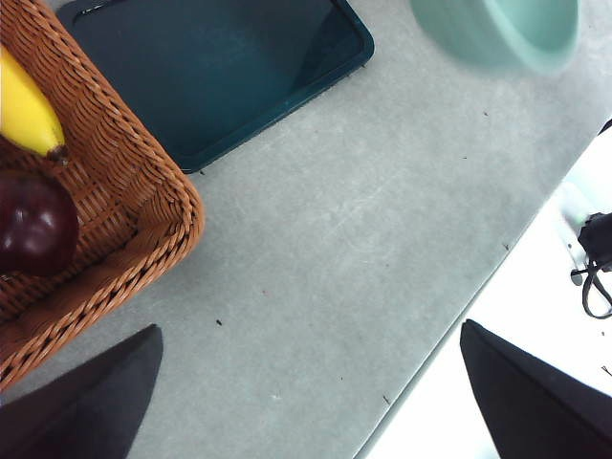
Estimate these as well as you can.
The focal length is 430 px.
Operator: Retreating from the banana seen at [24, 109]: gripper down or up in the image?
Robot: down
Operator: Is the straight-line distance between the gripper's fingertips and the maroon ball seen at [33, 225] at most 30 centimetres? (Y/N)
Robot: Y
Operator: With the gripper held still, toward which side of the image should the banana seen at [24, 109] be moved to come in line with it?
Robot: right
